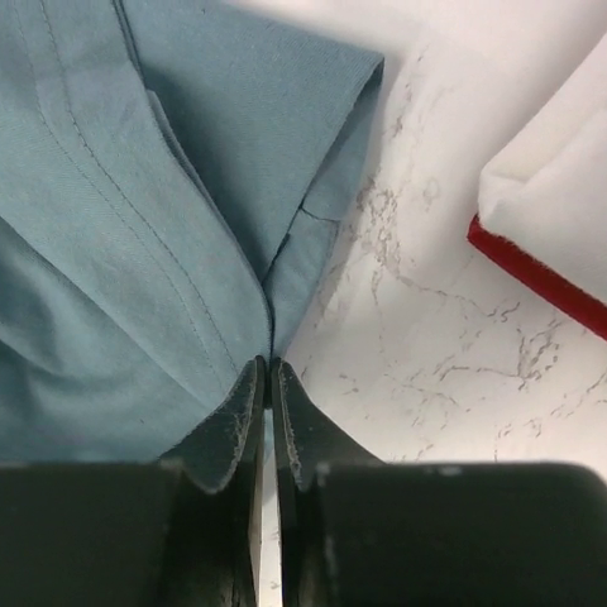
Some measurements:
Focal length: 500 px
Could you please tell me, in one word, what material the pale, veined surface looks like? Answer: Marble
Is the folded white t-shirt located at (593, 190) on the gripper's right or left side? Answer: Right
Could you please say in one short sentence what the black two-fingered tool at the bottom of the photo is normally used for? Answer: It is used for gripping and picking up objects.
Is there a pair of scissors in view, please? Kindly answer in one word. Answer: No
